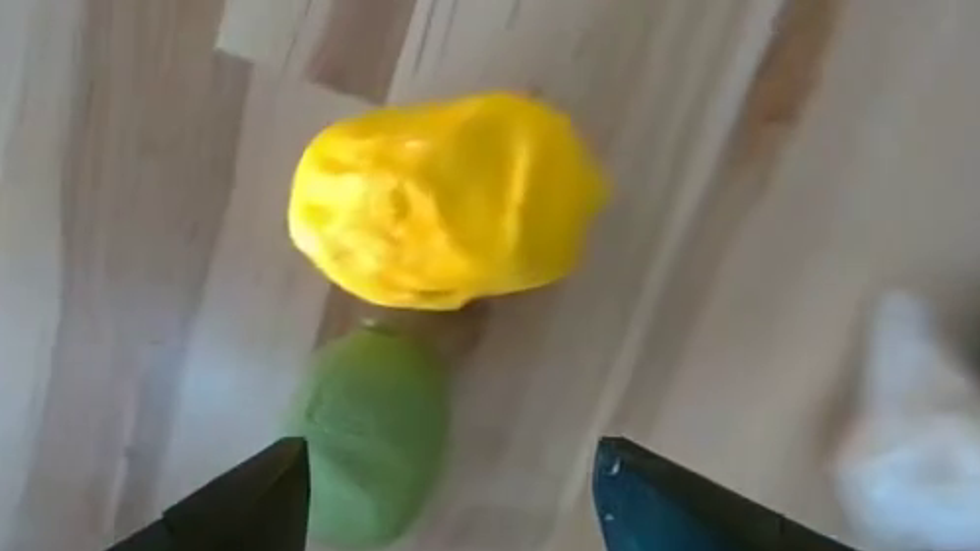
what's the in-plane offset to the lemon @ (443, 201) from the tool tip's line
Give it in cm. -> left by 0.2; up by 4.2
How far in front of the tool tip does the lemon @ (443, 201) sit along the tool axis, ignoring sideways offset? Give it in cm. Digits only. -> 2.5
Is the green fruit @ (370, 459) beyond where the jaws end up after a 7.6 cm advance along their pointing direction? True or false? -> False
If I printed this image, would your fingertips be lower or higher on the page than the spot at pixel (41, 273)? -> Lower
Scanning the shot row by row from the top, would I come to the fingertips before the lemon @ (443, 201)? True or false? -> False
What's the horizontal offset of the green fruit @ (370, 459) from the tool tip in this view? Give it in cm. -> left by 1.7
